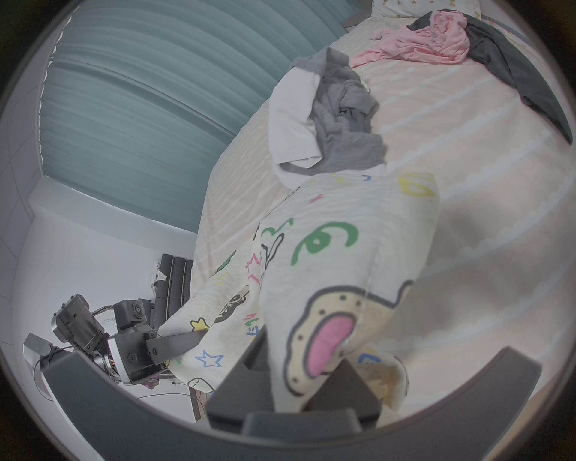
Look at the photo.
[request] Report the depth value at the spot at pixel <263, 195>.
[reply] 440 mm
[request] Which of the spot at pixel <280, 135> or the spot at pixel <148, 184> is the shorter distance from the camera?
[reply] the spot at pixel <280, 135>
[request] Taking 900 mm as the threshold, is the spot at pixel <193, 174> beyond it from the camera? Write 1 for yes and 0 for no.
[reply] 1
[request] Depth of the spot at pixel <156, 320> from the viewer?
[reply] 1317 mm
[request] Camera distance of the spot at pixel <263, 88>?
[reply] 944 mm
[request] Estimate how far from the lens the spot at pixel <193, 313> is.
[reply] 133 mm
